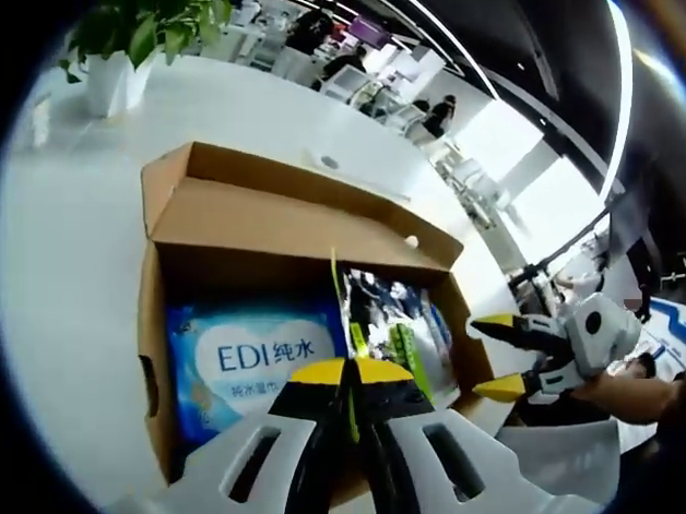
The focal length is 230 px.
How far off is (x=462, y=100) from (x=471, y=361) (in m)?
6.626

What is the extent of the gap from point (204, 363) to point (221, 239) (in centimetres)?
8.4

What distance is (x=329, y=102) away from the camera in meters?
0.752

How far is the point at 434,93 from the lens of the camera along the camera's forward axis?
4947mm

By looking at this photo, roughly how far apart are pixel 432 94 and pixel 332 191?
6953 mm

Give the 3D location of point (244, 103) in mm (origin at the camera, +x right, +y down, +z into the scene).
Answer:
(-232, -353, 412)

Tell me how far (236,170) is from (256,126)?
8.93 inches

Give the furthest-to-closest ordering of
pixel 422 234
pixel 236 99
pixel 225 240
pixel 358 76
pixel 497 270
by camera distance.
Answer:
pixel 358 76 > pixel 497 270 > pixel 236 99 > pixel 422 234 > pixel 225 240

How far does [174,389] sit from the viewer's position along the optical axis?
0.304 ft

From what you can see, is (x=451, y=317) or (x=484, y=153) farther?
(x=484, y=153)

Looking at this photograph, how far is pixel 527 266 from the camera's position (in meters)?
0.823

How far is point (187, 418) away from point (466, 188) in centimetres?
425.2

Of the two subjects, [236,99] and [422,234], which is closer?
[422,234]

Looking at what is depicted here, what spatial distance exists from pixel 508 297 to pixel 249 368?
80.0 centimetres

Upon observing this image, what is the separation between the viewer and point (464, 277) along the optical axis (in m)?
0.494

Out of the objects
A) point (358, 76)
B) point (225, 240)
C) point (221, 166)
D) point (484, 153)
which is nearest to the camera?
point (225, 240)

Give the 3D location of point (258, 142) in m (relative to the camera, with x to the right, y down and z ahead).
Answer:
(-0.150, -0.200, 0.352)

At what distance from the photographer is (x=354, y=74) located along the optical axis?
6.304 ft

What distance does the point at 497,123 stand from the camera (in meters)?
3.843

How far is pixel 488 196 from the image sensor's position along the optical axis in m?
3.425

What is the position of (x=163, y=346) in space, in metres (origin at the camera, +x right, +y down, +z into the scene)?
(-0.106, 0.052, 0.097)

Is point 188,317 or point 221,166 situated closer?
point 188,317

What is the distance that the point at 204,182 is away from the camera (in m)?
0.205
